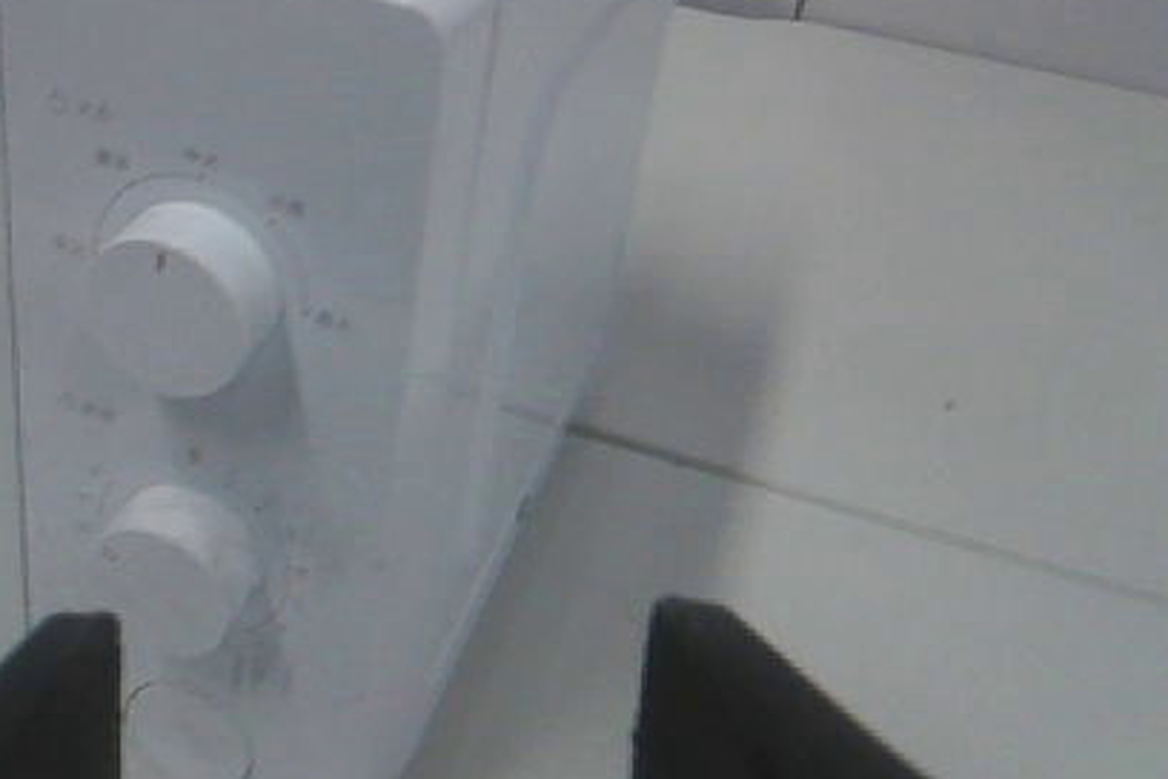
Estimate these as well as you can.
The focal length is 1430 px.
Based on the photo, is the small round white timer knob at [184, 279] narrow enough to grip with fingers that open to 2 centimetres? Write 1 for yes and 0 for no.
0
Which way in the image, up or down, should the robot move the microwave at [50, 147] to put it at the round white button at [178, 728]?
Down.
quick one: in the image, would the round white button go down or up to get to the small round white timer knob?
Up.
